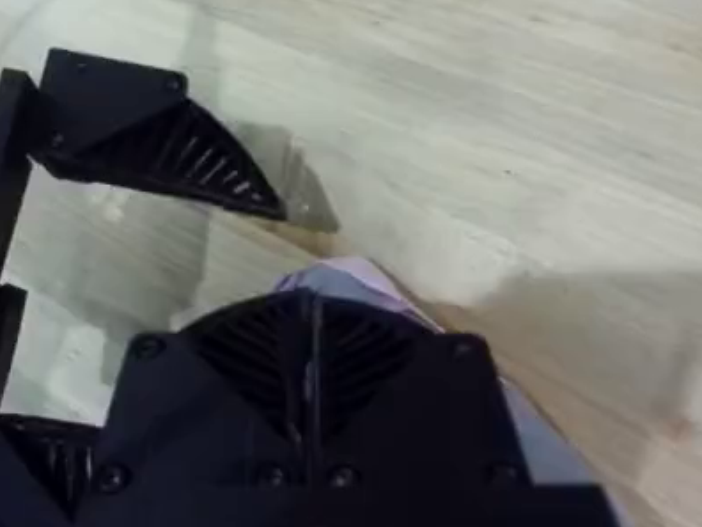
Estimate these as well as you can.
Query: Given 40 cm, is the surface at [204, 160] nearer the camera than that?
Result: yes
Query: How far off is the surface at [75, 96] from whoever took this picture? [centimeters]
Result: Looks like 23.3 cm.
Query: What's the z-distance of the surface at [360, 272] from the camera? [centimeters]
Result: Around 30.2 cm.
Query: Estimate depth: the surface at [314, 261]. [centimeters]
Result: 31.8 cm from the camera.
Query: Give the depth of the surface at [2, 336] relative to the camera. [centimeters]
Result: 24.5 cm, roughly.
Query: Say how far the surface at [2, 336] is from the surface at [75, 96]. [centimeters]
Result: Around 9.7 cm.
